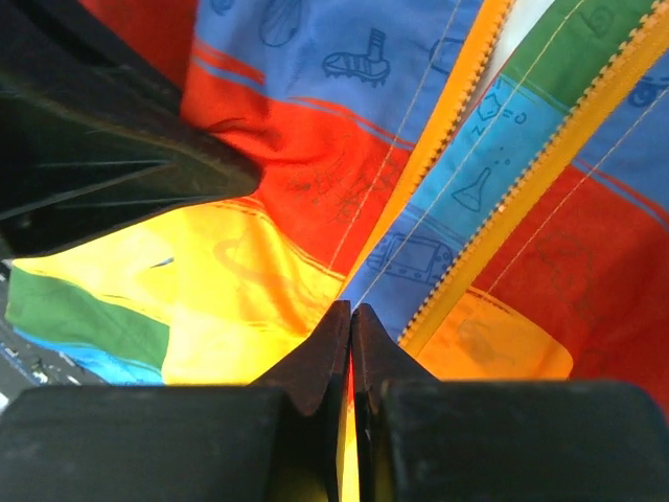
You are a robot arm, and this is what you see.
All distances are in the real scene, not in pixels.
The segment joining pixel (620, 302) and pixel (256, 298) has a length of 13.5 cm.
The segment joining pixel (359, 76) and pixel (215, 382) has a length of 15.2 cm.
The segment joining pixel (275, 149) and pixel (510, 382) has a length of 13.5 cm.
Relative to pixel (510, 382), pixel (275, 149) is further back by 12.3 cm.
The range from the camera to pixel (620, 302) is 13.0 cm.
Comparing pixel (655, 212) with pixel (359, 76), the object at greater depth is pixel (359, 76).
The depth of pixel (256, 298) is 19.5 cm.
